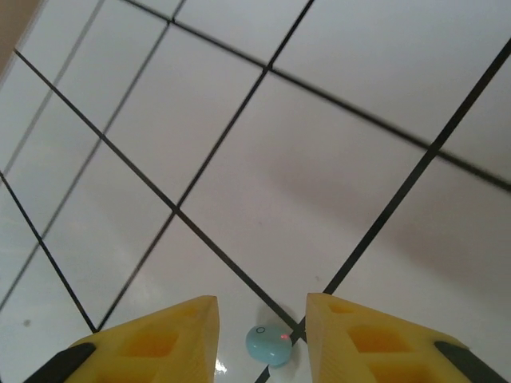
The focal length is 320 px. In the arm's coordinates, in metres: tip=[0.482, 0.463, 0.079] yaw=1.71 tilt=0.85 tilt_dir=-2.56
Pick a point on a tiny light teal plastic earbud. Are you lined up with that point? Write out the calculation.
Tiny light teal plastic earbud: pixel (268, 343)
Going straight down, the gripper lands at: (318, 301)
Gap right in the picture ≈ -0.022 m
Gap up in the picture ≈ -0.018 m
Picture right, in the arm's axes = (cos(yaw), sin(yaw)) = (cos(1.71), sin(1.71)) = (-0.139, 0.990)
Picture up, in the arm's axes = (-sin(yaw), cos(yaw)) = (-0.990, -0.139)
Move = gap right * picture right + gap up * picture up = -0.022 * (-0.139, 0.990) + (-0.018) * (-0.990, -0.139) = (0.021, -0.019) m
New position = tip + move = (0.482, 0.463) + (0.021, -0.019) = (0.503, 0.444) m
Length of the move = sqrt(0.021^2 + (-0.019)^2) = 0.028 m
Lined up (within 0.02 m)? 0.028 >= 0.02, so no
